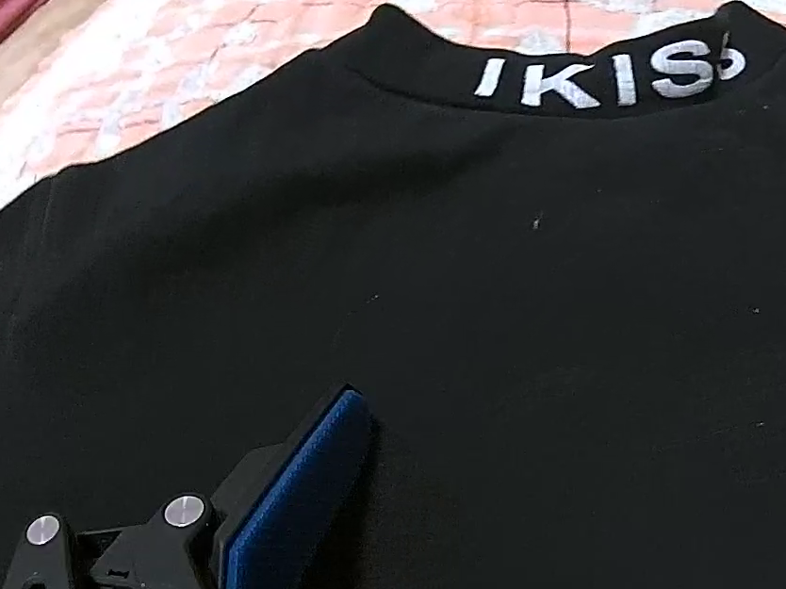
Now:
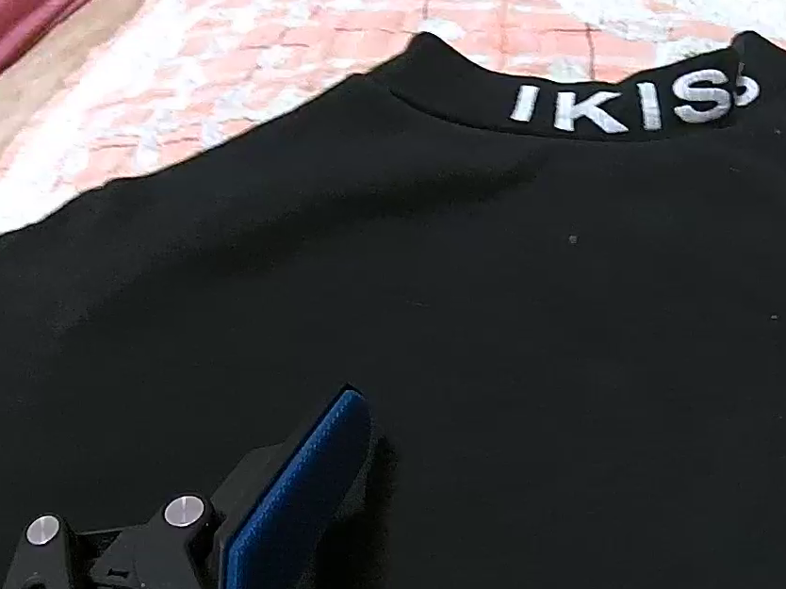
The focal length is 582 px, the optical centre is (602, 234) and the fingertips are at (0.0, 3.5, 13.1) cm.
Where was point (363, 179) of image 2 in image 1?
[312, 160]
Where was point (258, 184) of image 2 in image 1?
[215, 168]
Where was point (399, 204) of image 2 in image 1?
[348, 187]
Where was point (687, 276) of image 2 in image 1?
[660, 266]
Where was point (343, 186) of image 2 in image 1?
[291, 167]
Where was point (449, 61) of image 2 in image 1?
[411, 34]
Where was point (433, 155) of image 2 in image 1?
[390, 135]
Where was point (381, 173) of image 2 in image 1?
[331, 153]
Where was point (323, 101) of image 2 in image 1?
[277, 78]
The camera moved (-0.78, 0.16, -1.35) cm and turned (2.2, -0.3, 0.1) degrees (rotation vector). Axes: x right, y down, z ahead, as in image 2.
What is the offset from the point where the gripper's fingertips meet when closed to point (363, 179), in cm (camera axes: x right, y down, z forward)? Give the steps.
In image 1: (312, 160)
Lens distortion: too large to triangulate
Estimated depth ≈ 15.3 cm
Right of the camera ≈ -6.7 cm
Down from the camera ≈ -1.5 cm
From the fingertips = (right, down, depth) - fingertips = (-6.7, -1.5, 15.3) - (0.0, 3.5, 13.1) = (-6.7, -5.0, 2.2) cm
Would the fingertips close on that exact spot? no
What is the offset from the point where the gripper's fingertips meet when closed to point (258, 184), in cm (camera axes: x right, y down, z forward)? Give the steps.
In image 1: (215, 168)
Lens distortion: too large to triangulate
Estimated depth ≈ 14.8 cm
Right of the camera ≈ -10.0 cm
Down from the camera ≈ -1.4 cm
From the fingertips = (right, down, depth) - fingertips = (-10.0, -1.4, 14.8) - (0.0, 3.5, 13.1) = (-10.0, -4.9, 1.7) cm
Would the fingertips close on that exact spot? no
